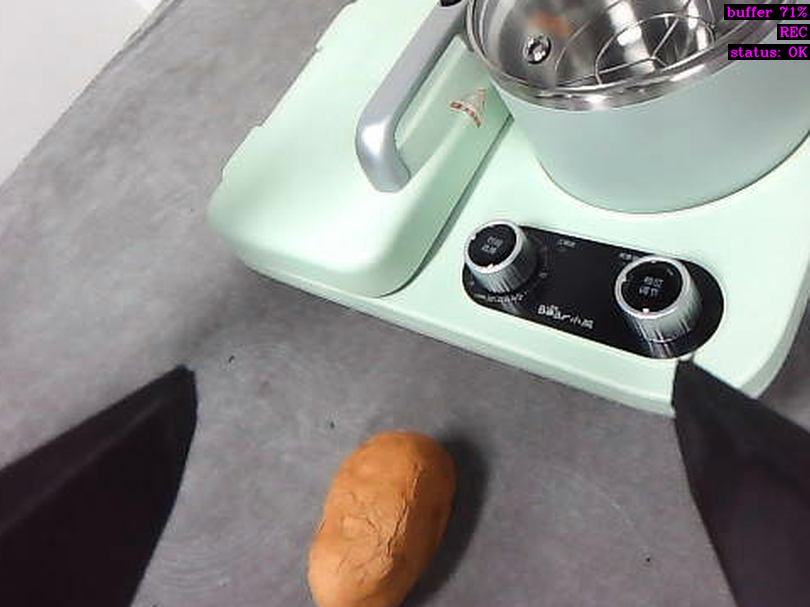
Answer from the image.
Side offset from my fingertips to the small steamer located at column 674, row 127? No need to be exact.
right 10 cm
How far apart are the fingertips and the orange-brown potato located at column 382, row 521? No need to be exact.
26 cm
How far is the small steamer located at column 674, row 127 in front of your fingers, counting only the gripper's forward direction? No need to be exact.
21 cm
